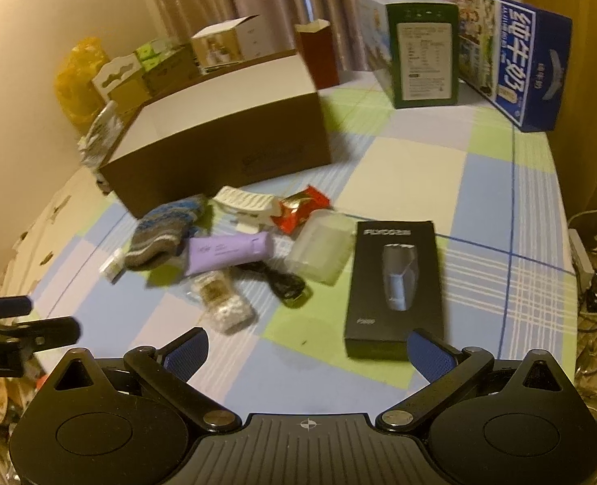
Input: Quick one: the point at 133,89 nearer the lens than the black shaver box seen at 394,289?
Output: nope
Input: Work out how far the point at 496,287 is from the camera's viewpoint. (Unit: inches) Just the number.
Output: 10
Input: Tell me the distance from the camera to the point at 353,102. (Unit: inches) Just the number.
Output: 22
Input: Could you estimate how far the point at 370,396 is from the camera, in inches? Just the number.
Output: 9
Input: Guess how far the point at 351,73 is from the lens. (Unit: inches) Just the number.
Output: 26
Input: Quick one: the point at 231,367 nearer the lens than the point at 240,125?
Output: yep
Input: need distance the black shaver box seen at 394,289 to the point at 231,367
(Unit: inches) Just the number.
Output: 7
